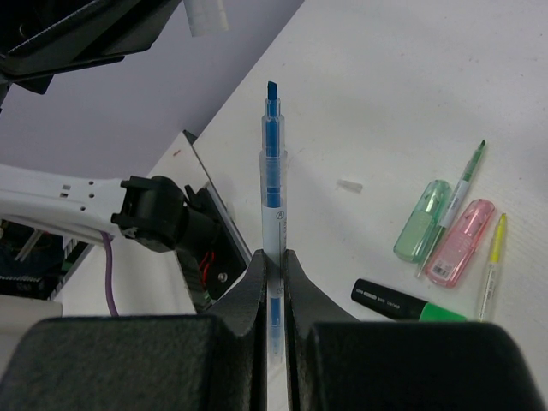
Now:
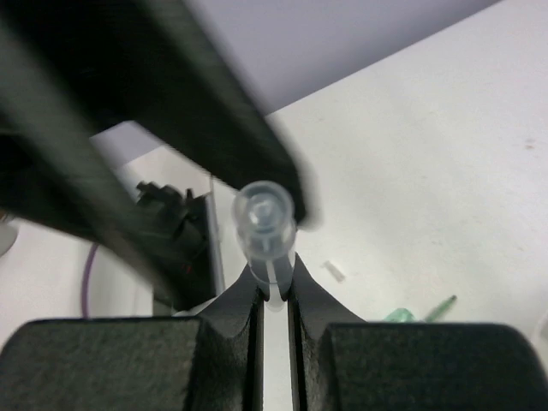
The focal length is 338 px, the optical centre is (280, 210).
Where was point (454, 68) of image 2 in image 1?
out of view
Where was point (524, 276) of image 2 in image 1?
out of view
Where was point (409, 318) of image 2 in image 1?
[444, 187]
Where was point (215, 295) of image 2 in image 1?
[245, 267]
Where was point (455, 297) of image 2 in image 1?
[484, 142]
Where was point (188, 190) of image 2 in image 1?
[187, 186]
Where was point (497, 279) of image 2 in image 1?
[524, 101]
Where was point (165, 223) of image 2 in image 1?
[166, 212]
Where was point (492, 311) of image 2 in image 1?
[533, 134]
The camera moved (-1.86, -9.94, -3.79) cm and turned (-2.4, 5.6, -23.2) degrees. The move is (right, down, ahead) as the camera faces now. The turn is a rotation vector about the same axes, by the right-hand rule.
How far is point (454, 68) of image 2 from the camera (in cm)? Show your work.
Same point in image 1: out of view, so can't triangulate
Depth by eye ≈ 55.5 cm
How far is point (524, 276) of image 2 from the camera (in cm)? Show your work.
Same point in image 1: out of view, so can't triangulate
Depth by eye ≈ 36.0 cm
